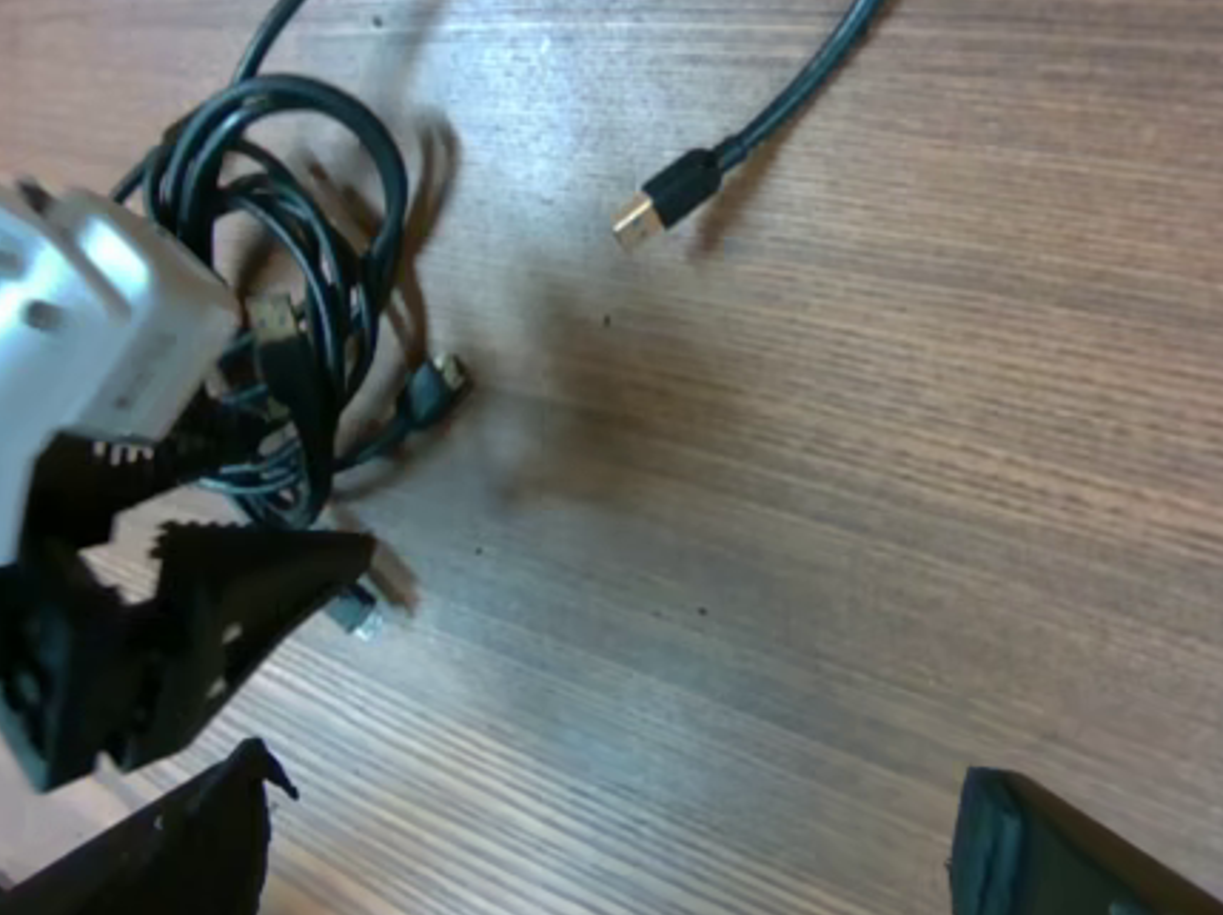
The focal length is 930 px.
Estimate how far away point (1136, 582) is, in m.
0.223
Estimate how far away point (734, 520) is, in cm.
26.8
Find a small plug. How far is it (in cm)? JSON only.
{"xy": [685, 181], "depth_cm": 24.5}
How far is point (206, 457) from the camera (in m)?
0.289
